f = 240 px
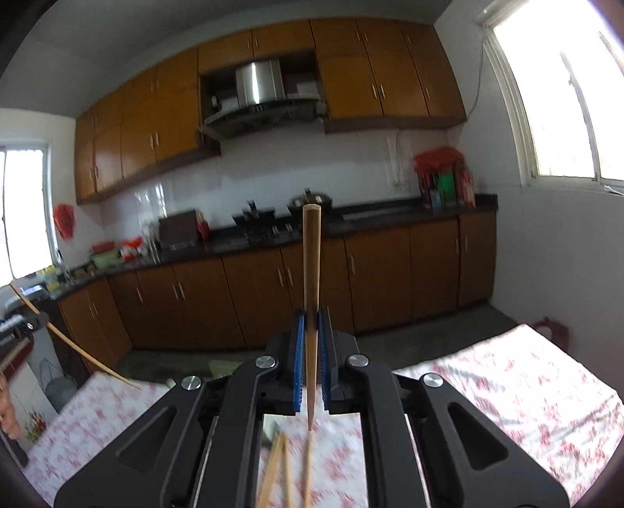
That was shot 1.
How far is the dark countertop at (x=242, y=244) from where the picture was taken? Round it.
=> The camera is 1.5 m from the dark countertop at (x=242, y=244).
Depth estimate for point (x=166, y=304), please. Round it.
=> The camera is 1.5 m from point (x=166, y=304).
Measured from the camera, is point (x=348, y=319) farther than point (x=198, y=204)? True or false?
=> False.
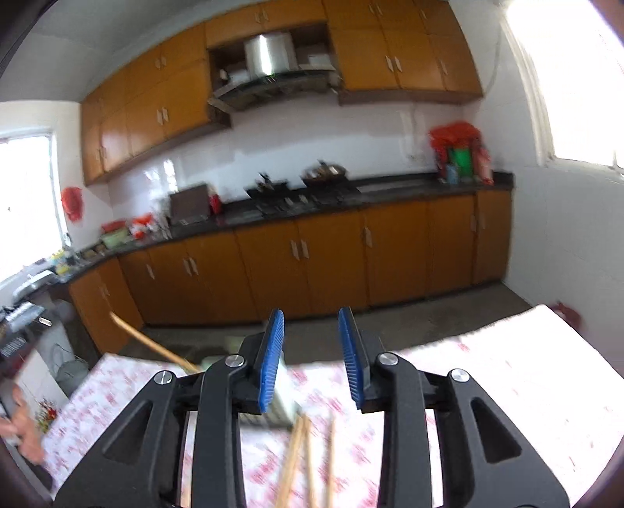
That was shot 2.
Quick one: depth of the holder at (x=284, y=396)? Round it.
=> Maybe 0.3 m.
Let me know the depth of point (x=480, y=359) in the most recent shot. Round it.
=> Point (x=480, y=359) in the most recent shot sits about 0.3 m away.
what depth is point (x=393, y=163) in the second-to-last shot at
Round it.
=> Point (x=393, y=163) in the second-to-last shot sits about 1.8 m away.
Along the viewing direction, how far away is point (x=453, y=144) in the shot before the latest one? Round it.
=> 1.7 m.
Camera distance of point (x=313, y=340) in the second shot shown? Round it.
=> 1.4 m from the camera.
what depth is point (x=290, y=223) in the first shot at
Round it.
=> Point (x=290, y=223) in the first shot sits about 1.7 m away.
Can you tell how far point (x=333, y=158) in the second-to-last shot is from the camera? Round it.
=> Looks like 1.8 m.
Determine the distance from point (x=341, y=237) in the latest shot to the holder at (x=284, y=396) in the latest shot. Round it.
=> 1.2 m
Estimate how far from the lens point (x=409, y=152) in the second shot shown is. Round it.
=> Approximately 1.7 m.
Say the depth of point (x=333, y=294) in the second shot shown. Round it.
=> Its depth is about 1.5 m.
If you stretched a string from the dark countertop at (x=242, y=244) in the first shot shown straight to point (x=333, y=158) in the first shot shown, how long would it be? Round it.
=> 1.0 m or so.
